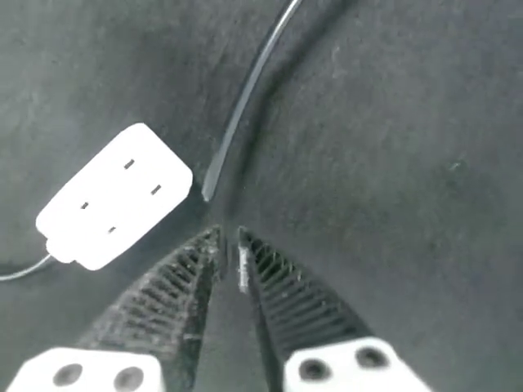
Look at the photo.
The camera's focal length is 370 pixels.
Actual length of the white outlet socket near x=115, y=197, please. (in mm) Roughly 55mm.
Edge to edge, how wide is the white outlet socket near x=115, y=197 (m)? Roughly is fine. Roughly 0.03m.
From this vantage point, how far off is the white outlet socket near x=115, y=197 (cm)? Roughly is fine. Roughly 13cm.
